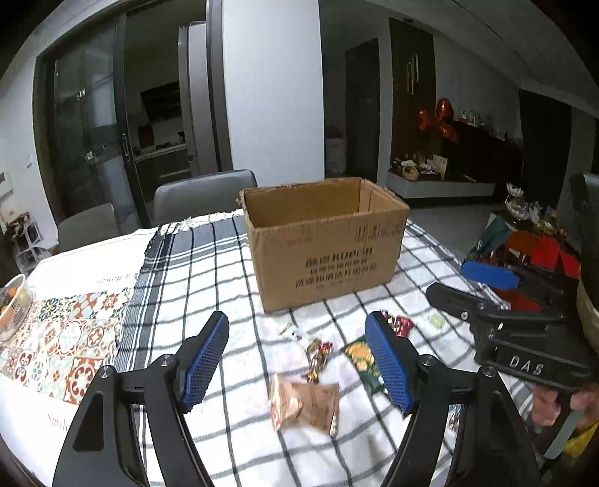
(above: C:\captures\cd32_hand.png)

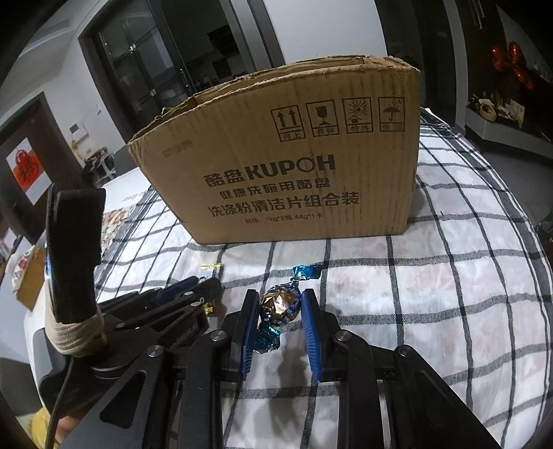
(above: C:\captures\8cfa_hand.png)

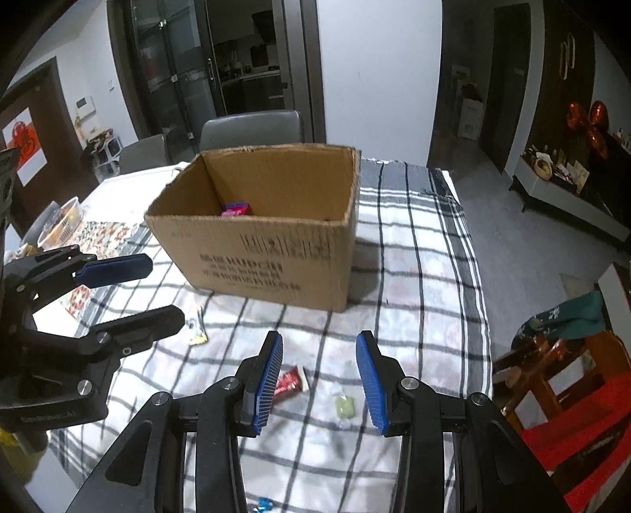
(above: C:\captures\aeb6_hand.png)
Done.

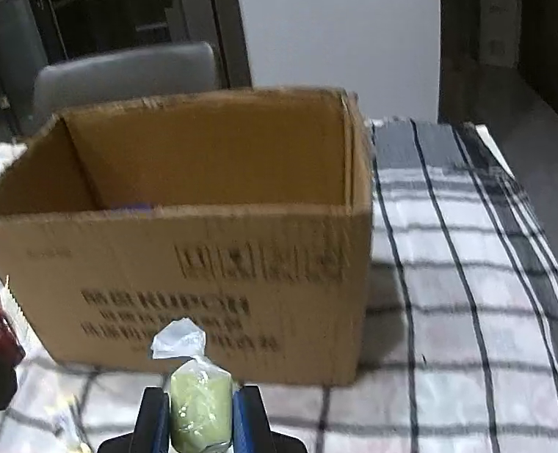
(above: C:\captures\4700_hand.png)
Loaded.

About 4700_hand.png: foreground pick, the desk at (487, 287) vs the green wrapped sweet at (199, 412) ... the green wrapped sweet
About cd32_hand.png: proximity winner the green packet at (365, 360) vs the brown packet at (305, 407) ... the brown packet
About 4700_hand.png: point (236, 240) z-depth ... 8 inches
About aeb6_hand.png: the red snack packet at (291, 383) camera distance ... 9 inches
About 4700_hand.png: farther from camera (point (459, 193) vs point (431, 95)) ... point (431, 95)
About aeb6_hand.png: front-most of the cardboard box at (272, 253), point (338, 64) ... the cardboard box at (272, 253)
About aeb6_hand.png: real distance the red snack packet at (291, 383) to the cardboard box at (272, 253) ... 5 inches
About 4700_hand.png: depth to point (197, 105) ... 13 inches
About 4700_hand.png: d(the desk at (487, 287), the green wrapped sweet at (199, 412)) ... 12 inches
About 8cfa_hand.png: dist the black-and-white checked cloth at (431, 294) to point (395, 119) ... 5 inches
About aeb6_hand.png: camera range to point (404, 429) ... 3 inches
